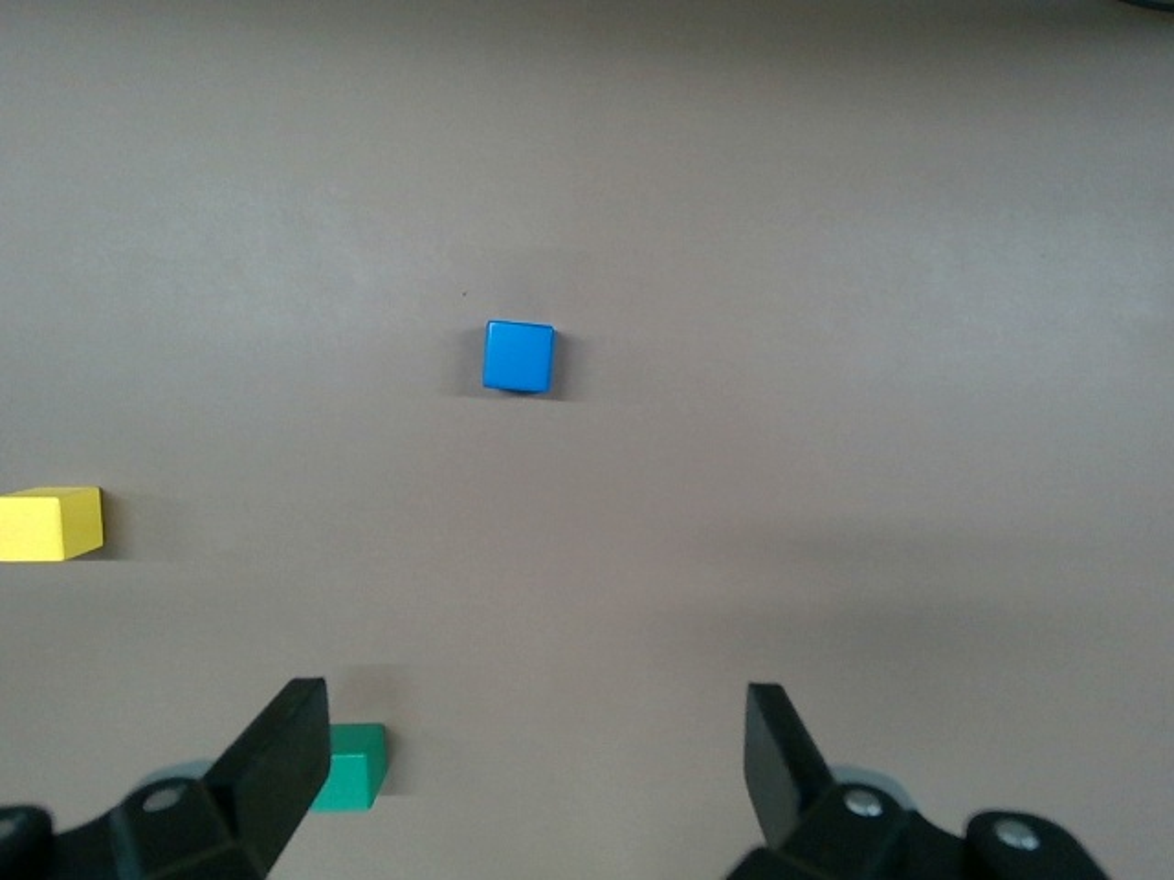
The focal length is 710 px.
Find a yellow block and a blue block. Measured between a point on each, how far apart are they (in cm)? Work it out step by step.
Yellow block: pixel (50, 523), depth: about 51.0 cm
Blue block: pixel (520, 349), depth: about 52.6 cm
Difference across the image: about 36.3 cm
Depth difference = 52.6 - 51.0 = 1.6 cm
Straight-line distance = sqrt(difference across the image^2 + depth difference^2) = sqrt(36.3^2 + 1.6^2) = 36.3 cm
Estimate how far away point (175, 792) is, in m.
0.110
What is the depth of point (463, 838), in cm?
62.5
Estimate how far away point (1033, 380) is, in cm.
59.5
